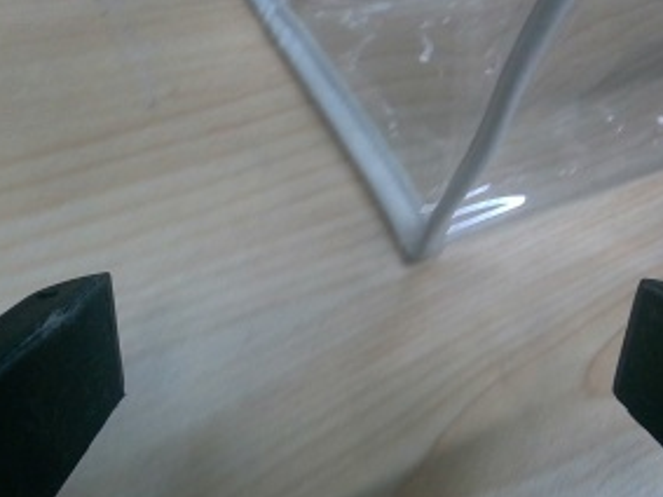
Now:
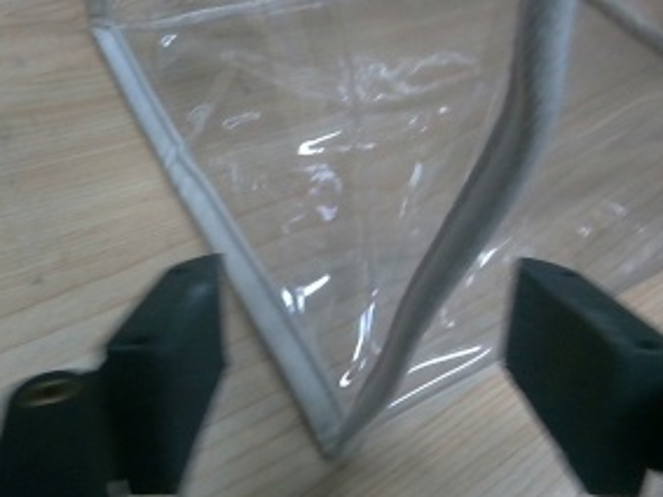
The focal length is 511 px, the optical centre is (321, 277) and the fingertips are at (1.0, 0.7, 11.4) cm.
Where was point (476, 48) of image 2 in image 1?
out of view
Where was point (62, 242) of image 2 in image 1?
[172, 77]
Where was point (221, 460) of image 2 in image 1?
[314, 255]
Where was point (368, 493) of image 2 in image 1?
[445, 292]
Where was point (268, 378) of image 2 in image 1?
[356, 196]
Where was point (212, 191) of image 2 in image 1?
[310, 39]
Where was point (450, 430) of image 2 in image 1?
[523, 251]
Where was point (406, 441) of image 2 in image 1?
[481, 256]
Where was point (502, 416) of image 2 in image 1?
[571, 246]
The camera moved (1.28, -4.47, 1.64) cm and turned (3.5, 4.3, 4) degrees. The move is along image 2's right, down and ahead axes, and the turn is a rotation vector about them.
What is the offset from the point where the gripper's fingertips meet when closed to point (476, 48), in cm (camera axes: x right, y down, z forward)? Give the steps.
In image 1: out of view, so can't triangulate
Depth ~ 23.9 cm
Right of the camera = (x - centre x) * depth / focal length = (476 - 321) * 23.9 / 511 = 7.2 cm
Down from the camera = (y - centre y) * depth / focal length = (48 - 277) * 23.9 / 511 = -10.7 cm
From the fingertips = (right, down, depth) - fingertips = (7.2, -10.7, 23.9) - (1.0, 0.7, 11.4) = (6.2, -11.4, 12.5) cm
Between the fingers? no
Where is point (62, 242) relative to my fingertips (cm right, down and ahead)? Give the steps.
In image 1: (172, 77)
Lens distortion: small
Corrected for the turn = (172, 77) rotated by (-3.5, -4.3, -4) degrees = (120, 120)
Shift in y = 120 - 242 = -122 px
Pixels from centre = 120 - 277 = -157 px
Depth = (focal length * move down - pixels from centre * move ahead) / shift = (511 * (-4.47) - (-157) * 1.64) / (-122) = (-2284.17 - (-257.48)) / (-122) = -2026.69 / (-122) = 16.6 cm
Right of the camera = (x - centre x) * depth / focal length = (62 - 321) * 16.6 / 511 = -8.4 cm
Down from the camera = (y - centre y) * depth / focal length = (242 - 277) * 16.6 / 511 = -1.1 cm
From the fingertips = (right, down, depth) - fingertips = (-8.4, -1.1, 16.6) - (1.0, 0.7, 11.4) = (-9.4, -1.8, 5.2) cm
Between the fingers? no
